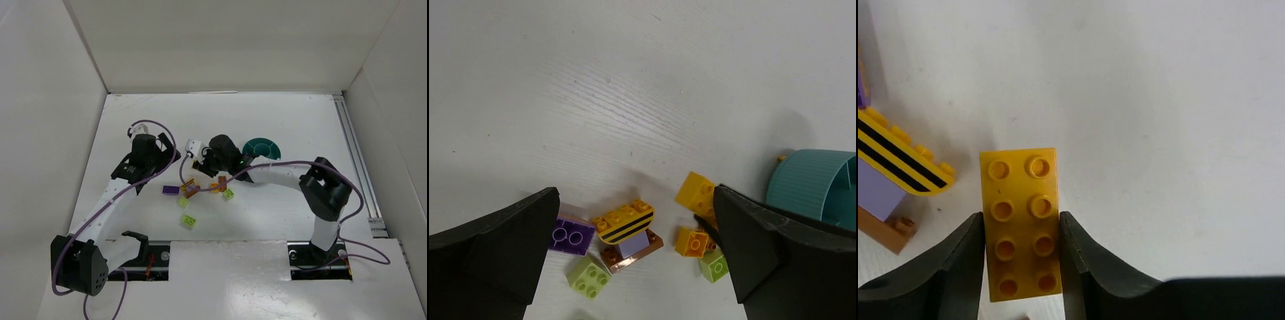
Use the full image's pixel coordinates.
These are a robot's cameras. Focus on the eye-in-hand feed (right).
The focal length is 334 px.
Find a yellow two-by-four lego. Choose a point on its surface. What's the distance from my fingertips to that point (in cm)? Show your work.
Where the fingertips would meet: at (1023, 220), depth ~ 14.9 cm
Yellow two-by-four lego: at (1019, 200), depth ~ 13.3 cm
Ahead = object depth - fingertip depth = 13.3 - 14.9 = -1.6 cm
Right of the fingertips ~ -0.1 cm
Down from the fingertips ~ -1.0 cm
Total distance = sqrt(ahead**2 + right**2 + down**2) = sqrt((-1.6)**2 + (-0.1)**2 + (-1.0)**2) = 1.9 cm
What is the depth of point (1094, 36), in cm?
22.9
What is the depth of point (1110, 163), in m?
0.228
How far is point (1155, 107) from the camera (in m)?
0.237
